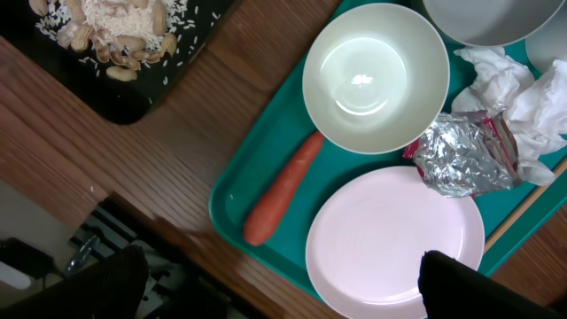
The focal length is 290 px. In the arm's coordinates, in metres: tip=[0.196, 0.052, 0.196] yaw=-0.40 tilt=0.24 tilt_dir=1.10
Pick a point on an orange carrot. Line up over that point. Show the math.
Orange carrot: pixel (283, 187)
Where the gripper would land: (279, 149)
Gap right in the image ≈ 0.003 m
Gap up in the image ≈ -0.033 m
Image right, in the arm's axes = (cos(yaw), sin(yaw)) = (cos(-0.40), sin(-0.40)) = (0.921, -0.389)
Image up, in the arm's axes = (-sin(yaw), cos(yaw)) = (0.389, 0.921)
Move = gap right × image right + gap up × image up = 0.003 × (0.921, -0.389) + (-0.033) × (0.389, 0.921) = (-0.010, -0.032) m
New position = tip + move = (0.196, 0.052) + (-0.010, -0.032) = (0.186, 0.020) m
Length of the move = √((-0.010)² + (-0.032)²) = 0.034 m
Already lined up (within 0.02 m)? 0.034 ≥ 0.02, so no
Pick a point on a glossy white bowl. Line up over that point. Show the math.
Glossy white bowl: pixel (374, 74)
Where the gripper would land: (279, 149)
Gap right in the image ≈ 0.088 m
Gap up in the image ≈ 0.074 m
Image right, in the arm's axes = (cos(yaw), sin(yaw)) = (cos(-0.40), sin(-0.40)) = (0.921, -0.389)
Image up, in the arm's axes = (-sin(yaw), cos(yaw)) = (0.389, 0.921)
Move = gap right × image right + gap up × image up = 0.088 × (0.921, -0.389) + 0.074 × (0.389, 0.921) = (0.110, 0.034) m
New position = tip + move = (0.196, 0.052) + (0.110, 0.034) = (0.306, 0.086) m
Length of the move = √(0.110² + 0.034²) = 0.115 m
Already lined up (within 0.02 m)? 0.115 ≥ 0.02, so no
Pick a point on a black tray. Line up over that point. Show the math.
Black tray: pixel (146, 89)
Where the gripper would land: (279, 149)
Gap right in the image ≈ -0.130 m
Gap up in the image ≈ 0.058 m
Image right, in the arm's axes = (cos(yaw), sin(yaw)) = (cos(-0.40), sin(-0.40)) = (0.921, -0.389)
Image up, in the arm's axes = (-sin(yaw), cos(yaw)) = (0.389, 0.921)
Move = gap right × image right + gap up × image up = -0.130 × (0.921, -0.389) + 0.058 × (0.389, 0.921) = (-0.097, 0.104) m
New position = tip + move = (0.196, 0.052) + (-0.097, 0.104) = (0.099, 0.156) m
Length of the move = √((-0.097)² + 0.104²) = 0.142 m
Already lined up (within 0.02 m)? 0.142 ≥ 0.02, so no
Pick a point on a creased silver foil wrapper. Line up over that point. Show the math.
Creased silver foil wrapper: pixel (461, 159)
Where the gripper would land: (279, 149)
Gap right in the image ≈ 0.159 m
Gap up in the image ≈ 0.001 m
Image right, in the arm's axes = (cos(yaw), sin(yaw)) = (cos(-0.40), sin(-0.40)) = (0.921, -0.389)
Image up, in the arm's axes = (-sin(yaw), cos(yaw)) = (0.389, 0.921)
Move = gap right × image right + gap up × image up = 0.159 × (0.921, -0.389) + 0.001 × (0.389, 0.921) = (0.147, -0.061) m
New position = tip + move = (0.196, 0.052) + (0.147, -0.061) = (0.343, -0.009) m
Length of the move = √(0.147² + (-0.061)²) = 0.159 m
Already lined up (within 0.02 m)? 0.159 ≥ 0.02, so no
